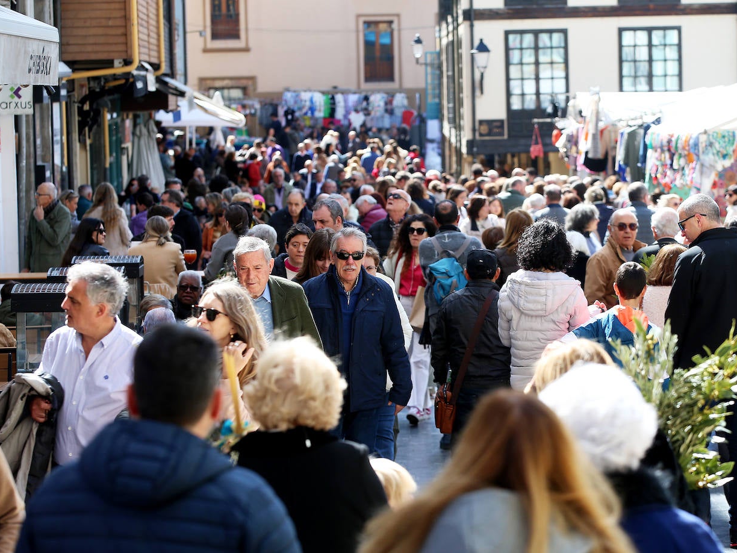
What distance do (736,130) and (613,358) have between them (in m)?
13.5

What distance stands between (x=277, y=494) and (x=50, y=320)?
6993 mm

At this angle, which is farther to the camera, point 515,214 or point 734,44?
point 734,44

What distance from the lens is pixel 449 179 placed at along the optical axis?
40.7 metres

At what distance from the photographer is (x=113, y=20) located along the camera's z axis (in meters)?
29.1

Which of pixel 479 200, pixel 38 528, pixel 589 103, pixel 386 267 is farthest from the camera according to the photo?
pixel 589 103

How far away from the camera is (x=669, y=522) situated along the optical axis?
5.55m

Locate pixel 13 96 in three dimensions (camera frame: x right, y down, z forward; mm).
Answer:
(-3561, -1803, 22508)

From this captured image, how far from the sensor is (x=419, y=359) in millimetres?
19425

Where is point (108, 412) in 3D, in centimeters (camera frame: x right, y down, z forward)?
(-109, 57, 939)

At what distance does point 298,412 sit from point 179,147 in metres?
52.5

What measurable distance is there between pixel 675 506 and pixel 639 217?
17.0 m

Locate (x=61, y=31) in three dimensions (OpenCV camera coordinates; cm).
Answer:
(-399, -318, 2918)

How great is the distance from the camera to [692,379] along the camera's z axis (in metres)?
8.23

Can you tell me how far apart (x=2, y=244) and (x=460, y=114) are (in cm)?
4206

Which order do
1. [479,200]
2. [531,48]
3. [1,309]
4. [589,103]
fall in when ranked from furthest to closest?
[531,48], [589,103], [479,200], [1,309]

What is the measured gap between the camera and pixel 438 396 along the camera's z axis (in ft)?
48.5

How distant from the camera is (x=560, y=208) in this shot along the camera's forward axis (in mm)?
24749

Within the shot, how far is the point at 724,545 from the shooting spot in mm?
12991

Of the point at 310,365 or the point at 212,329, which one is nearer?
the point at 310,365

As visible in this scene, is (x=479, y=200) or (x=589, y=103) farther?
(x=589, y=103)

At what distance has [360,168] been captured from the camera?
40.9m

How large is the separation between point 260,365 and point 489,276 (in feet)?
25.9
